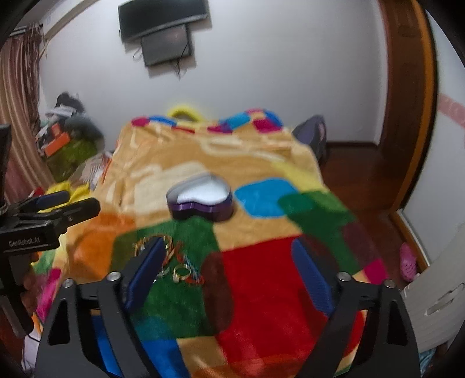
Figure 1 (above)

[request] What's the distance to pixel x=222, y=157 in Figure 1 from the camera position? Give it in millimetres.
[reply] 414
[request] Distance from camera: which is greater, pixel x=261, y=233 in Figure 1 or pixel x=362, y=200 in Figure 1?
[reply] pixel x=362, y=200 in Figure 1
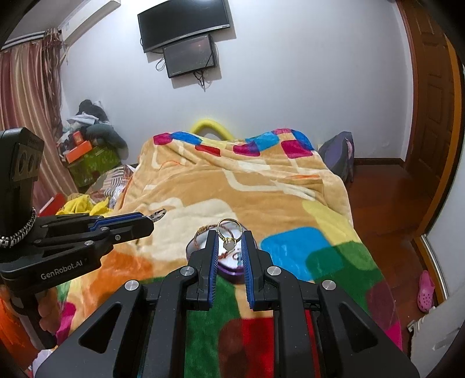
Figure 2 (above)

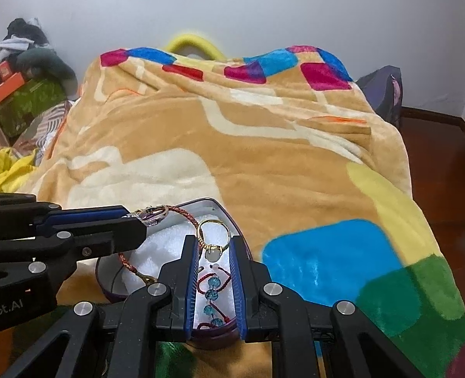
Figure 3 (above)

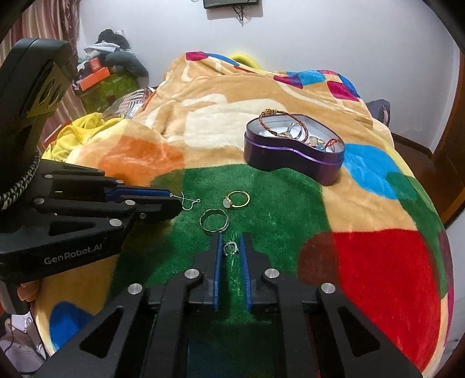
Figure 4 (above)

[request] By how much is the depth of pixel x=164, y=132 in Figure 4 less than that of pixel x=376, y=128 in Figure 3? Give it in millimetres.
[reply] 114
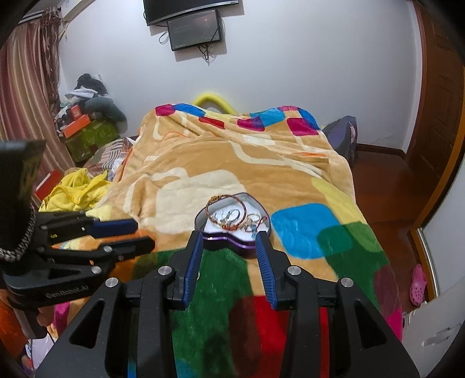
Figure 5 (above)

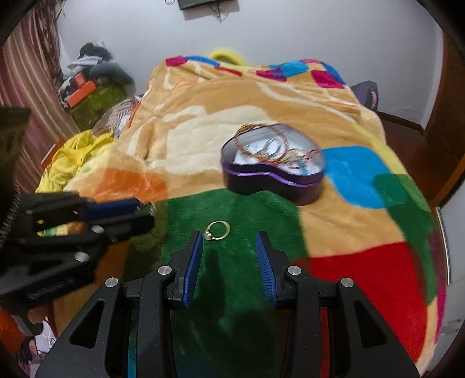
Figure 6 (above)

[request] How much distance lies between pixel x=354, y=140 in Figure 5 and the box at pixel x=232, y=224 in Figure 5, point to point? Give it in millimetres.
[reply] 1337
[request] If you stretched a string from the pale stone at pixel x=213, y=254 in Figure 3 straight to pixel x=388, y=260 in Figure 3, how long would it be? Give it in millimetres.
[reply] 134
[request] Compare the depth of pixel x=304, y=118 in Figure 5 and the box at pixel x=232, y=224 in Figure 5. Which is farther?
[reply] pixel x=304, y=118 in Figure 5
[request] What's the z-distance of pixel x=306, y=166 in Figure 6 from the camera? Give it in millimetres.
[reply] 157
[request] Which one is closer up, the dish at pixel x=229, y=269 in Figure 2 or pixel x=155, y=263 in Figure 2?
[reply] dish at pixel x=229, y=269 in Figure 2
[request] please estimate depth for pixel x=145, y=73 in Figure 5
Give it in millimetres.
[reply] 1201
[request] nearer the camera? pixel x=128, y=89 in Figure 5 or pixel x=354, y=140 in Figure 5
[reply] pixel x=354, y=140 in Figure 5
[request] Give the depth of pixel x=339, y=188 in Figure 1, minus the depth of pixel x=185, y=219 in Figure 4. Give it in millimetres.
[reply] 1006
